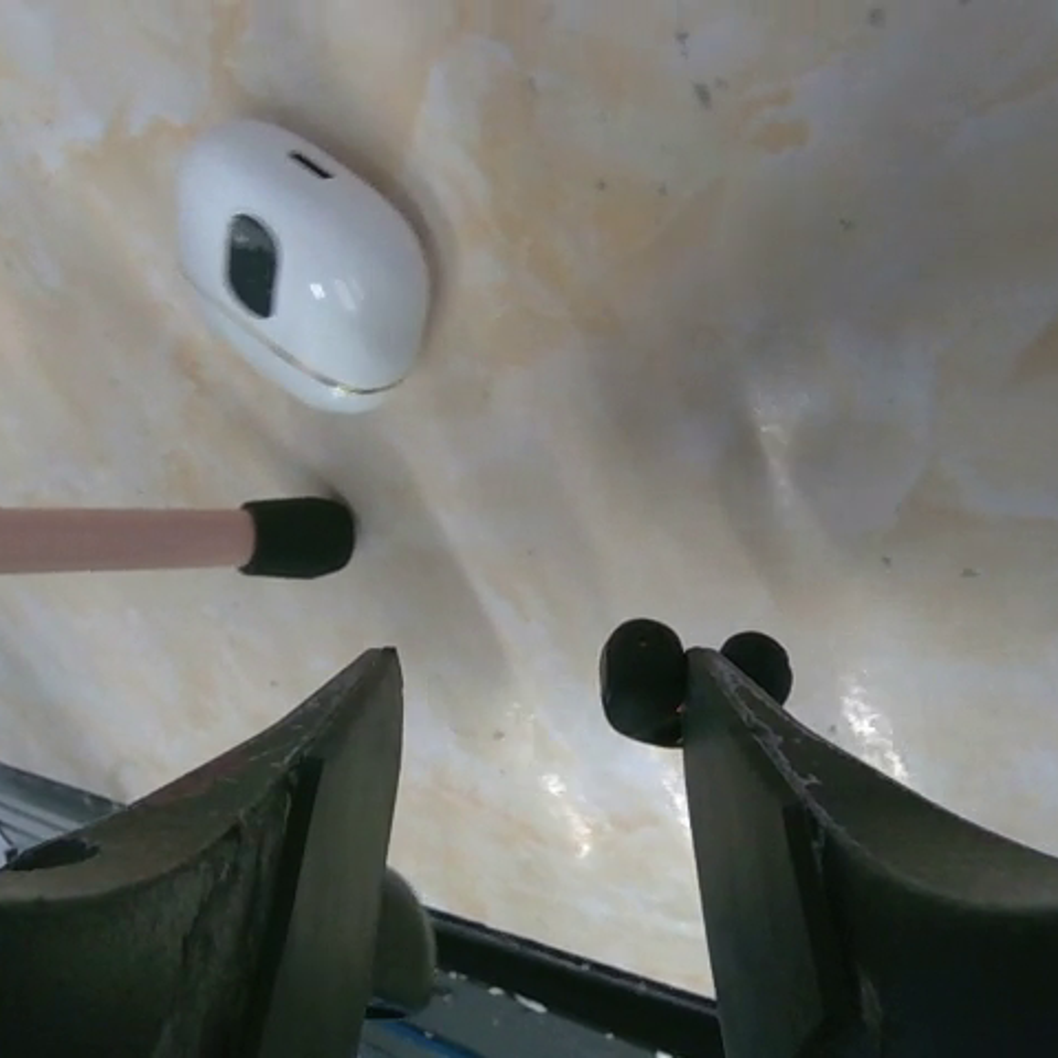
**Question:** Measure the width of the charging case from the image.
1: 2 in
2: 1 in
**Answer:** 1: 2 in

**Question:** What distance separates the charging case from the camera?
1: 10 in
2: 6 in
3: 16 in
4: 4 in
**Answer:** 2: 6 in

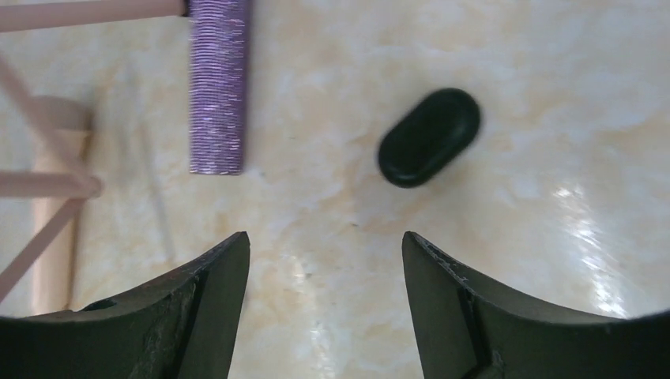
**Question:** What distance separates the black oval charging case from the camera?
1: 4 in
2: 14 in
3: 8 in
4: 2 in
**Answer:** 3: 8 in

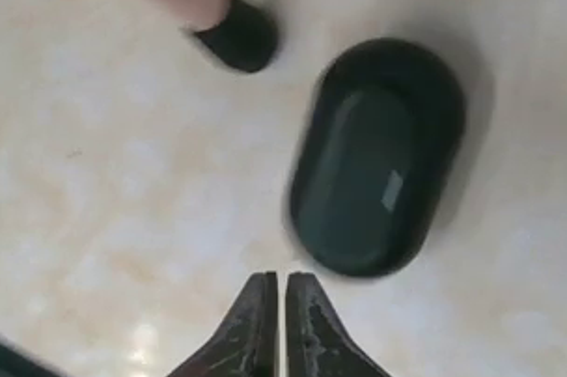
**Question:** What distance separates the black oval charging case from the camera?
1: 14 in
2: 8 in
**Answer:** 2: 8 in

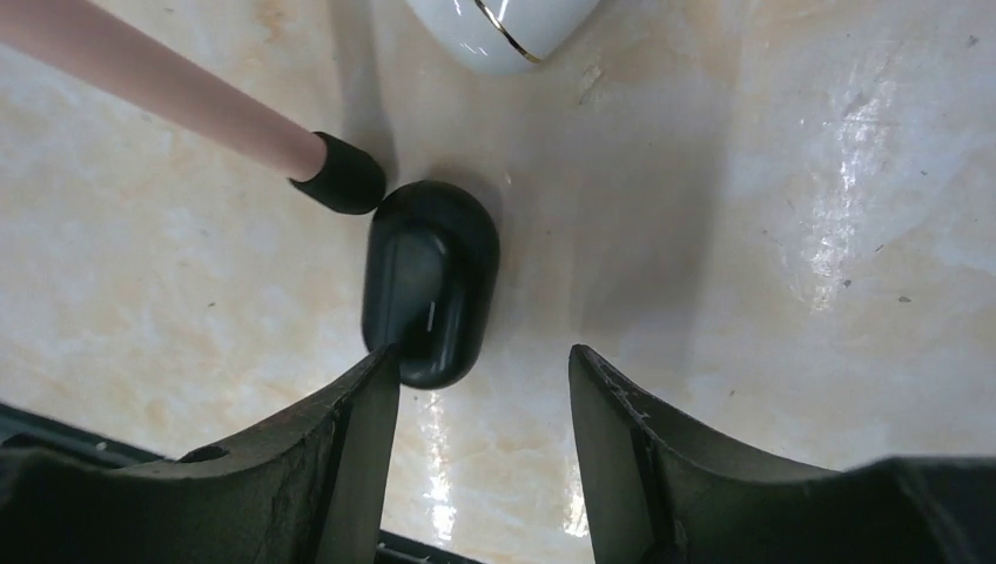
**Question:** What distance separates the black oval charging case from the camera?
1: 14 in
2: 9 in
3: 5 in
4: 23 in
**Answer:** 3: 5 in

